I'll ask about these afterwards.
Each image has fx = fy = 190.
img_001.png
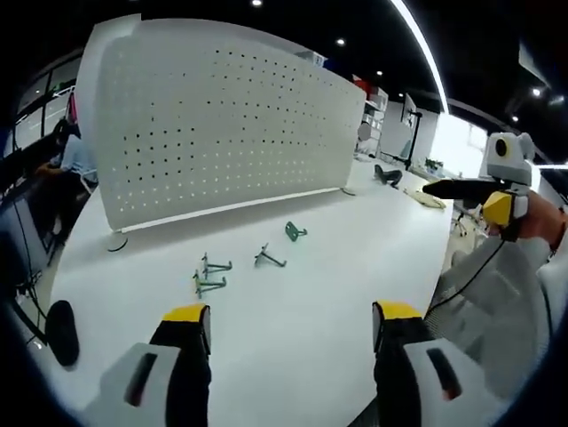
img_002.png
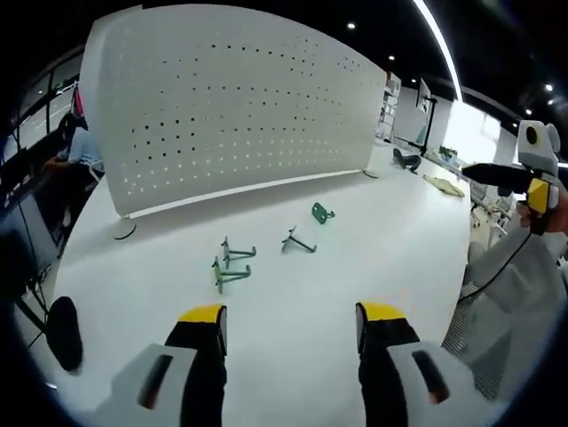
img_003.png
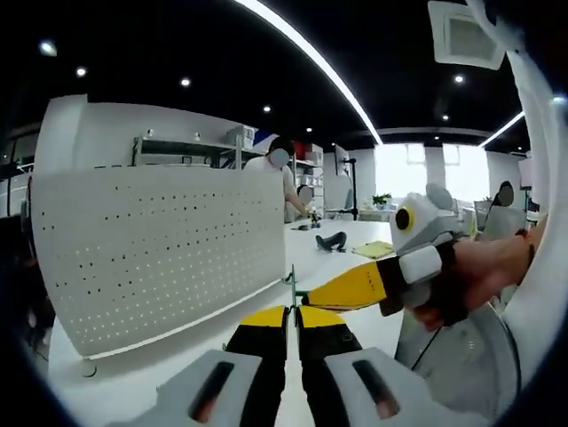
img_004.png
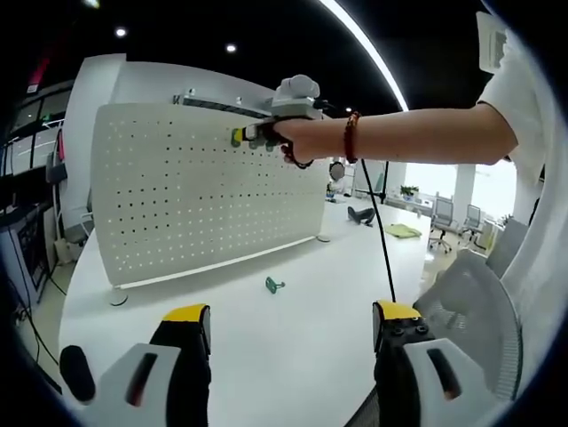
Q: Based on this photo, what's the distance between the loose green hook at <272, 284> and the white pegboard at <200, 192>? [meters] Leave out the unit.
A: 0.251
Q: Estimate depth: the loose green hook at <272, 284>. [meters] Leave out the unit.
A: 0.379
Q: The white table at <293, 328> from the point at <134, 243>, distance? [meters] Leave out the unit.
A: 0.346
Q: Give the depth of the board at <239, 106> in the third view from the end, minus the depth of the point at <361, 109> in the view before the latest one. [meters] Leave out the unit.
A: -2.566
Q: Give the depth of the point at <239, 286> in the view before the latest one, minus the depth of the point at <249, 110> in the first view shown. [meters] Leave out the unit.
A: 0.173
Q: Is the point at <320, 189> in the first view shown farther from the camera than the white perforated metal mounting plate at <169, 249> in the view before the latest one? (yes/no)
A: yes
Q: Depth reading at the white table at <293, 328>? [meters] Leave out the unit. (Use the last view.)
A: 0.282
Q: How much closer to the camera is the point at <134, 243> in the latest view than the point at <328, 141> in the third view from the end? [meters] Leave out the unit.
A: 0.160
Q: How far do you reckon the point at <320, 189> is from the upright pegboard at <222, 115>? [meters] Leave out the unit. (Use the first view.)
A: 0.384
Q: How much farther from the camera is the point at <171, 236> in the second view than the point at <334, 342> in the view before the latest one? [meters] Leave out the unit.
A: 0.177
